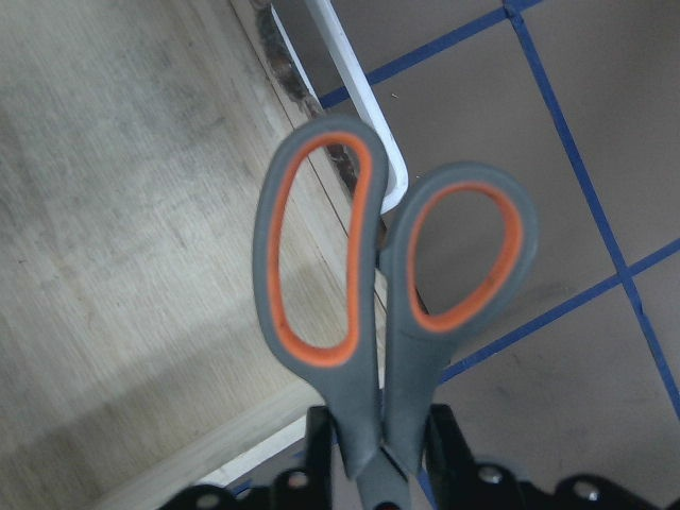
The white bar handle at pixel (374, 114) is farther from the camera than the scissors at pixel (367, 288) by 0.116 m.
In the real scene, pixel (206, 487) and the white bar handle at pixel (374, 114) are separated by 0.197 m, point to point.
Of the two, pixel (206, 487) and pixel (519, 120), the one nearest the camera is pixel (206, 487).
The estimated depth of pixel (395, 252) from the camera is 0.136 m.
